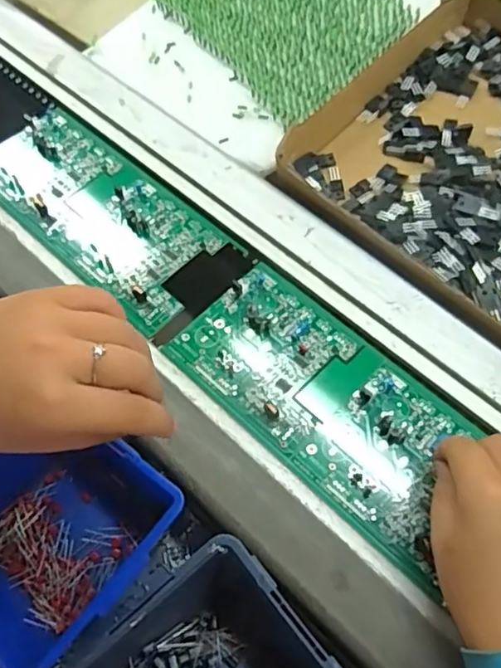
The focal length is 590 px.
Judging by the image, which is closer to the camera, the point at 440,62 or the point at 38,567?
the point at 38,567

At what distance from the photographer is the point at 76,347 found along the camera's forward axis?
0.249 meters

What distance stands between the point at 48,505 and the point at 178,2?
440 mm

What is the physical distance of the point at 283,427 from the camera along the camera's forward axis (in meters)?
0.355

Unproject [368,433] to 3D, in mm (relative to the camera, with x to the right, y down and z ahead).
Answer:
(70, 60, 354)

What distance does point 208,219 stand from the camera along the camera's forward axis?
43.3 cm

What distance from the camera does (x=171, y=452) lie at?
33.8cm

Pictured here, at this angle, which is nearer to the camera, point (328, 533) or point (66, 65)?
point (328, 533)

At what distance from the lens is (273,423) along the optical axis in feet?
1.171

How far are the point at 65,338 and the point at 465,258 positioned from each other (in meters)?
0.271

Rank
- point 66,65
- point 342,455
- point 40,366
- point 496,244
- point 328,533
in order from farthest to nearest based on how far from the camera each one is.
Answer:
point 66,65 > point 496,244 > point 342,455 > point 328,533 > point 40,366

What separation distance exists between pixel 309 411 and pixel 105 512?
0.485 ft

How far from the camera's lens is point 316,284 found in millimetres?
400

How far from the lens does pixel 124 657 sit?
0.321m

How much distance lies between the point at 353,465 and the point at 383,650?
9.8 centimetres

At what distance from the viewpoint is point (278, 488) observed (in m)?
0.327

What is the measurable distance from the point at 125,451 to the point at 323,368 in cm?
13.2

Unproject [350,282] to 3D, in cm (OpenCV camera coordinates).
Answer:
(6.5, -3.3, 39.4)

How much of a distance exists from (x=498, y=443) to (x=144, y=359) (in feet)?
0.590

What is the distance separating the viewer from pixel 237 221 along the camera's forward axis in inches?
16.72

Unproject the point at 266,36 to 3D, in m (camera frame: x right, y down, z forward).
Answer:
(0.013, -0.248, 0.505)

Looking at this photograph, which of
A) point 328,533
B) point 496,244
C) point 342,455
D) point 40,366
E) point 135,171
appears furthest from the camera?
point 135,171

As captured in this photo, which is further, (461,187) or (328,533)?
(461,187)
